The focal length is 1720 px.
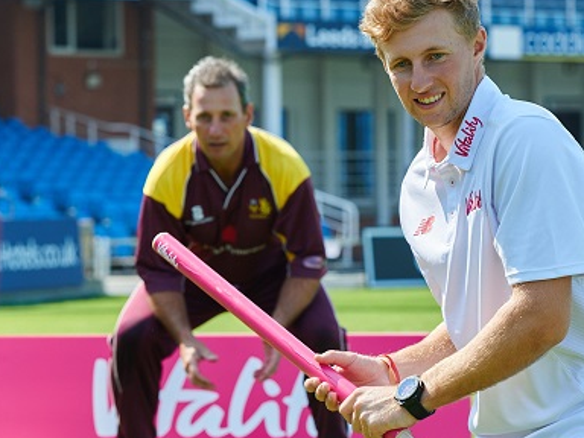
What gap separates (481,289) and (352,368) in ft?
1.66

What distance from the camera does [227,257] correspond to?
804 cm

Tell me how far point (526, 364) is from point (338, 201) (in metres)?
30.4

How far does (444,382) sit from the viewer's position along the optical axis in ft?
13.0

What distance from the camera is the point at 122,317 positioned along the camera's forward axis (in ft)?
26.8

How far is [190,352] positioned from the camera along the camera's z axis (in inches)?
302

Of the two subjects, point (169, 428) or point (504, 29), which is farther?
point (504, 29)

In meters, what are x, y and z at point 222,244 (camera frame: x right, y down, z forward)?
(-0.32, 0.12, 7.99)

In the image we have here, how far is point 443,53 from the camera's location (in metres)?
4.13

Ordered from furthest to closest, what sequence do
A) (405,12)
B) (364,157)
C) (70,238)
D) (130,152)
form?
1. (364,157)
2. (130,152)
3. (70,238)
4. (405,12)

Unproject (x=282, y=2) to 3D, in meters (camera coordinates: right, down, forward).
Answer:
(-0.20, -4.51, 36.01)

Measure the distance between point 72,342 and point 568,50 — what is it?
3056 cm

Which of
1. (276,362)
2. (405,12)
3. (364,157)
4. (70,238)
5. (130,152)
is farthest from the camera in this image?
(364,157)

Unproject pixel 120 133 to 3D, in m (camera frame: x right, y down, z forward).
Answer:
(-3.69, -1.85, 37.45)

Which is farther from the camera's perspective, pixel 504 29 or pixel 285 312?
pixel 504 29

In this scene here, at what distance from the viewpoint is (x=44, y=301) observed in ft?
78.6

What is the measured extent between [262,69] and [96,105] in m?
4.63

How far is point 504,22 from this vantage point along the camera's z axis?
3811cm

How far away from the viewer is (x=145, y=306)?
320 inches

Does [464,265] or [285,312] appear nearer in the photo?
[464,265]

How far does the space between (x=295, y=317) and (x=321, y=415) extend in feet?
1.88

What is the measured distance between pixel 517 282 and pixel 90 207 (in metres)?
26.8

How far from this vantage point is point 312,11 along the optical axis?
36414 mm
